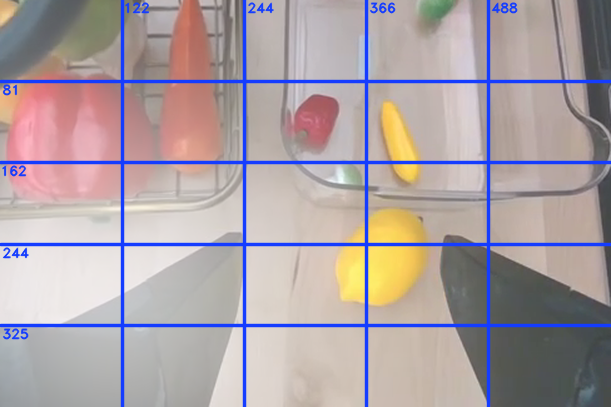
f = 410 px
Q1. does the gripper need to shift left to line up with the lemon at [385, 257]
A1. nope

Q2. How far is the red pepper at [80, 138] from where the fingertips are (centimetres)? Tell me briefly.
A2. About 18.2 cm from the red pepper at [80, 138].

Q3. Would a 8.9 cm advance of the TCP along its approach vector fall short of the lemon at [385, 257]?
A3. yep

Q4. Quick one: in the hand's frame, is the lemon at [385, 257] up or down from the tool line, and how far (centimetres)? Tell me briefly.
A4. Just 7.1 cm down.

